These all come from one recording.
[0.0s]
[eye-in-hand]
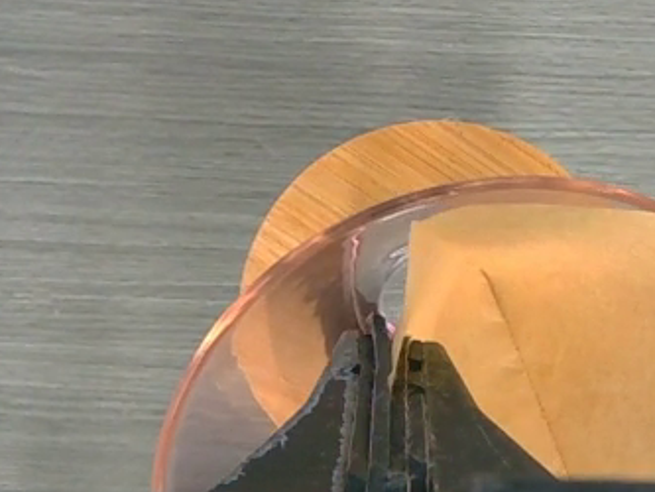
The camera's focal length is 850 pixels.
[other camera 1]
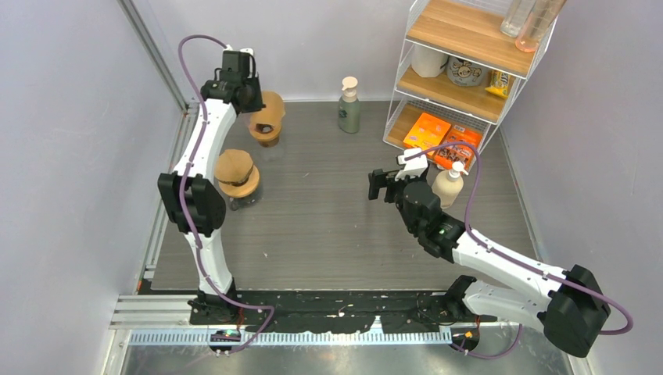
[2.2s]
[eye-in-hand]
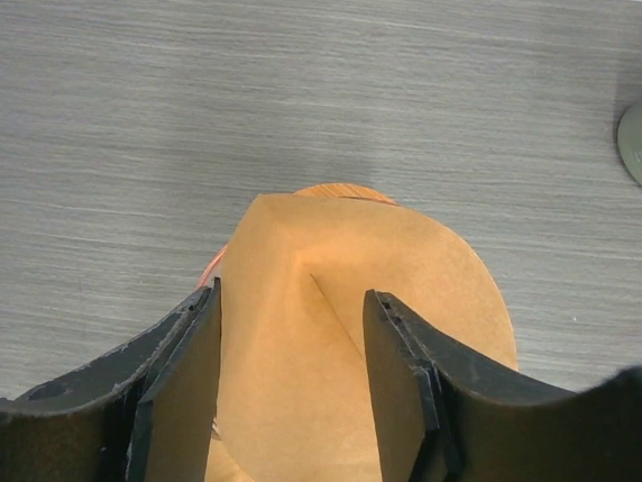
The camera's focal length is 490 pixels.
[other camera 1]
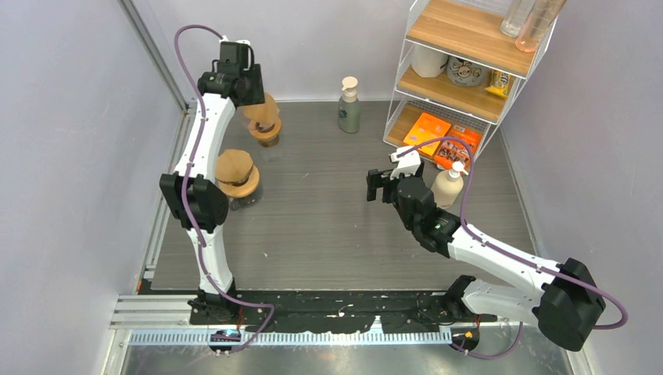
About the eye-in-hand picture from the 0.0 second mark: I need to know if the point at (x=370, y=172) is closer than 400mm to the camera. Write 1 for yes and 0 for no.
1
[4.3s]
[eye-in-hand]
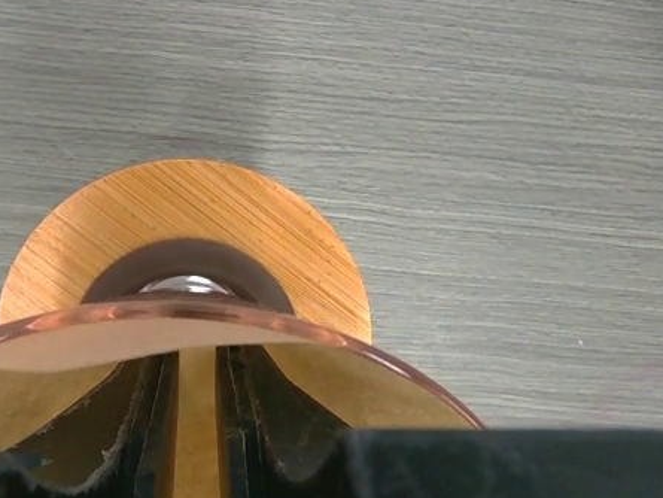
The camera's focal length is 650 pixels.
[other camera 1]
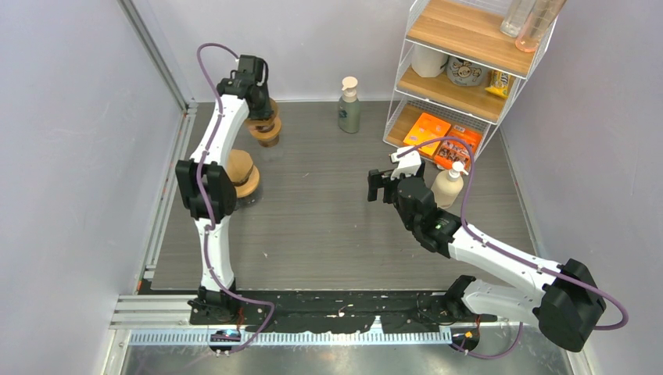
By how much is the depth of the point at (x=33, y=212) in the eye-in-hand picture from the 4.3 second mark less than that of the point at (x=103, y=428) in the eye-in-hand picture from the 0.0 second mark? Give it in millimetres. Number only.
89
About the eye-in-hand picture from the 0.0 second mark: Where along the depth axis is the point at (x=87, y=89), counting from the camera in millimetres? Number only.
361
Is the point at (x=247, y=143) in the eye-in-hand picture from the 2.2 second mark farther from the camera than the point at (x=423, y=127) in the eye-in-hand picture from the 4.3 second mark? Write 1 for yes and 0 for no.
1
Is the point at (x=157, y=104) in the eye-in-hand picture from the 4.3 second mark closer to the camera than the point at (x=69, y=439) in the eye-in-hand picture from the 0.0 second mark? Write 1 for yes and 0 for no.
1
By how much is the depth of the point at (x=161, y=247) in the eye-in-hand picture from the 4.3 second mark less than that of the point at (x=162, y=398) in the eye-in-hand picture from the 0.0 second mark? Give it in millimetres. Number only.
201
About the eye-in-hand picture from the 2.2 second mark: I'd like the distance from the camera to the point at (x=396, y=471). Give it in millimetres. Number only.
104
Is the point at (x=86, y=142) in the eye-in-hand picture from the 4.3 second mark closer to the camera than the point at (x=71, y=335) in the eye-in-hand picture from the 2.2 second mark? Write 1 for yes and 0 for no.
1
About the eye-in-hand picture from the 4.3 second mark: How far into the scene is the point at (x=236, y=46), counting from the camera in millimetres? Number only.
292
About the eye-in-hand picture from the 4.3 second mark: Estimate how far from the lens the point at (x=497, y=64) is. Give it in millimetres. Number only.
322
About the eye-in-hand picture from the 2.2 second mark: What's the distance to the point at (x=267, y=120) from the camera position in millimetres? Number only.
388
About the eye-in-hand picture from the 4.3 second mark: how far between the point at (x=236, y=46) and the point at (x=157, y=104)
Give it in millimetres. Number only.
45
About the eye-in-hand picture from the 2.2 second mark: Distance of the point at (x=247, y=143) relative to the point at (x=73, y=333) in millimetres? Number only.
209
